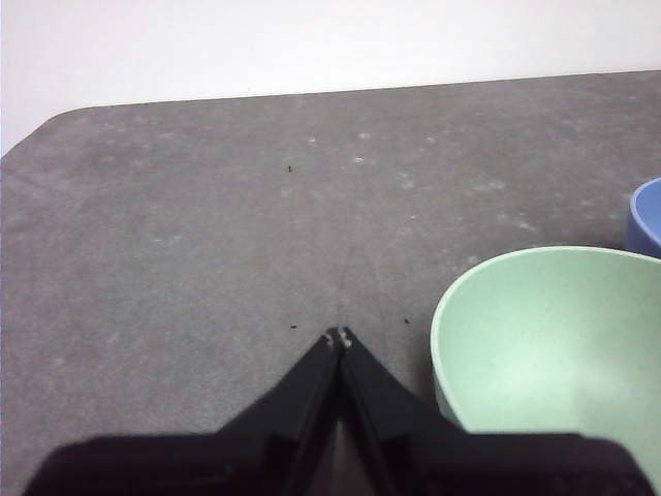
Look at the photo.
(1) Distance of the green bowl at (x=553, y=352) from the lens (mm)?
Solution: I'd estimate 255 mm.
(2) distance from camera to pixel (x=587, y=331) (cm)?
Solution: I'd say 25.1 cm.
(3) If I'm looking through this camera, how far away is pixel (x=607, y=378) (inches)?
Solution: It's roughly 9.7 in from the lens.
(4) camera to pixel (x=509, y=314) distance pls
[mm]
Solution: The camera is 248 mm from pixel (x=509, y=314).
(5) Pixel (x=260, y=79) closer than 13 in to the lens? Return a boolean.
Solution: False
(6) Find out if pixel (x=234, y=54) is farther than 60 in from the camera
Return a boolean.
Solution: False
